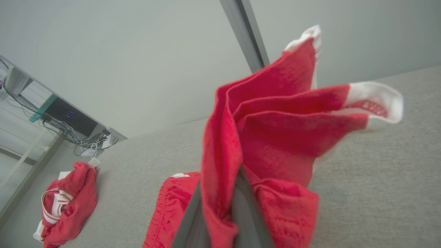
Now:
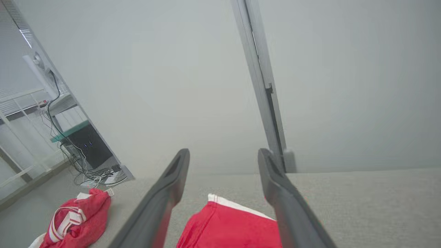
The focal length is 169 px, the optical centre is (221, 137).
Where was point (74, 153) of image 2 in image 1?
[61, 126]
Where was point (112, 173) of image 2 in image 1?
[105, 136]
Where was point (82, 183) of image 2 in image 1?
[82, 153]
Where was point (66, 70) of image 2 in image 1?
out of view
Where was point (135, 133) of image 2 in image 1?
[103, 92]
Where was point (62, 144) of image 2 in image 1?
[44, 122]
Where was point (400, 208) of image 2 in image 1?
[397, 124]
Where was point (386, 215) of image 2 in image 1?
[379, 136]
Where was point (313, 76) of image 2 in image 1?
out of view
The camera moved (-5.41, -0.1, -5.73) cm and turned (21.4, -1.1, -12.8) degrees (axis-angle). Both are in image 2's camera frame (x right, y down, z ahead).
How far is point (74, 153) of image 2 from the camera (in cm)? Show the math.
Same point in image 1: (61, 126)
Lens distortion: too large to triangulate
Estimated depth ~ 166.7 cm
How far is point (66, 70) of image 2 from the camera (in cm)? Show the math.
Same point in image 1: out of view, so can't triangulate
Estimated depth ~ 82.3 cm
